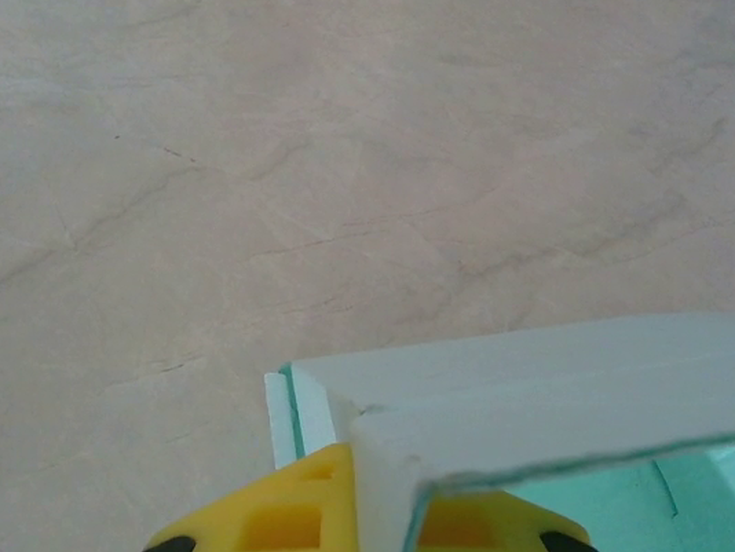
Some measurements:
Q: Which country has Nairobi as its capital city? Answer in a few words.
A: Kenya
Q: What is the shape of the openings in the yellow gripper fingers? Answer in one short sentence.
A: The openings are roughly rectangular.
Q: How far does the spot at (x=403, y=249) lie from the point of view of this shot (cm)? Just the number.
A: 25.8
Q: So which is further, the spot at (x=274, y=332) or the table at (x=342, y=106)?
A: table at (x=342, y=106)
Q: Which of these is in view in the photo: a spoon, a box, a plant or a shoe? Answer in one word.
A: Box
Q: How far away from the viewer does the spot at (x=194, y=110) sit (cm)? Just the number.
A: 28.5
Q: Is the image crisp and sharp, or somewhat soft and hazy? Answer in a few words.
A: Somewhat soft and hazy
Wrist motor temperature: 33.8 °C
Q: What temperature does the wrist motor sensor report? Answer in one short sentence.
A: The wrist motor temperature is 33.8 °C.
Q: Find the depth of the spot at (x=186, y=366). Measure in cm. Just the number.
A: 21.0
